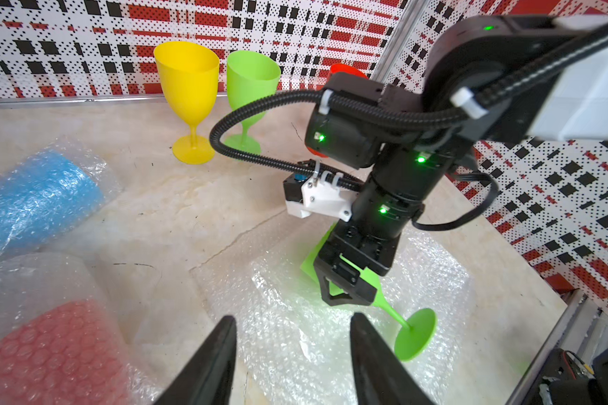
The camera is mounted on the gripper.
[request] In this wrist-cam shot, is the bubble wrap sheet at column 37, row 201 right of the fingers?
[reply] No
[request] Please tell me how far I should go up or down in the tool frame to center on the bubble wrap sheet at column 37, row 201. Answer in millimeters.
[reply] Down 35 mm
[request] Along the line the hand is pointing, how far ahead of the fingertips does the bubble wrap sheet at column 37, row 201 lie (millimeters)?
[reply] Approx. 162 mm
